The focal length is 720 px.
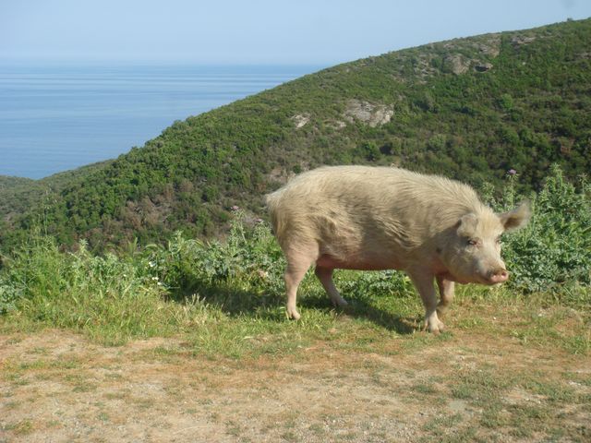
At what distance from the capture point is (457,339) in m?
5.68

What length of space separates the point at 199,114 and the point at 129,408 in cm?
3298

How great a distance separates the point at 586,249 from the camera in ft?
24.3

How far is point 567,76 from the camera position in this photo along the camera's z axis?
33.2 metres

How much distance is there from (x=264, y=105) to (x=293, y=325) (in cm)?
3115

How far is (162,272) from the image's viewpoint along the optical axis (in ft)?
23.5

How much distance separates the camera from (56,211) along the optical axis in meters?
21.0

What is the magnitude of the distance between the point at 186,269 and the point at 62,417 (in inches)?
127

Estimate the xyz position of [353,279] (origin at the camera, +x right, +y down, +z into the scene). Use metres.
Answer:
(0.60, 0.60, 7.38)

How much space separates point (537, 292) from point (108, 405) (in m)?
4.38

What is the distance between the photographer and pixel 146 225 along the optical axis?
20000 millimetres

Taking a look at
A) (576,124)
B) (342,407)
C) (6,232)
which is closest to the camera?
(342,407)

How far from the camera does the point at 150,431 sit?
3848 millimetres

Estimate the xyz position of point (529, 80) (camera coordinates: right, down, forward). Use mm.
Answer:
(11417, -6868, 34875)

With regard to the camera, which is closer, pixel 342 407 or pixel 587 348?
pixel 342 407

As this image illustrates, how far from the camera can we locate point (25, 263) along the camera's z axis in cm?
673

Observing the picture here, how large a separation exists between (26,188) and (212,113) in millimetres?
9620

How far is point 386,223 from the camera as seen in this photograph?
5992mm

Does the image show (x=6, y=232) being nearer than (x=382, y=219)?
No

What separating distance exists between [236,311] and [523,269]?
2.88m

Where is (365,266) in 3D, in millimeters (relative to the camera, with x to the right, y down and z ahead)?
(604, 388, 6191)

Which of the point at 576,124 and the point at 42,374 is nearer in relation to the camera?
the point at 42,374

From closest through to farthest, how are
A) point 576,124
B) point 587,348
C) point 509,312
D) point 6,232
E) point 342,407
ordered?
point 342,407, point 587,348, point 509,312, point 6,232, point 576,124
